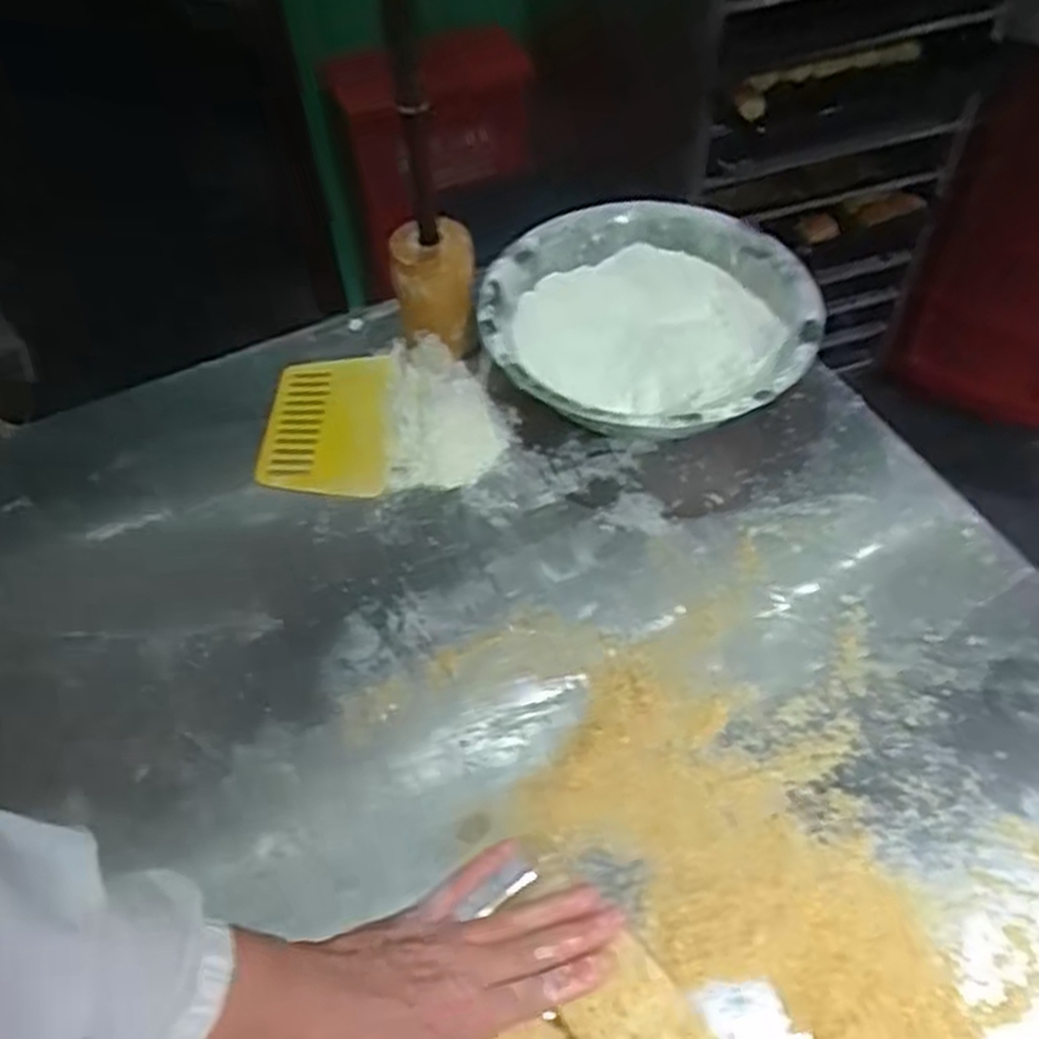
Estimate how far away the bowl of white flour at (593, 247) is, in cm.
84.8
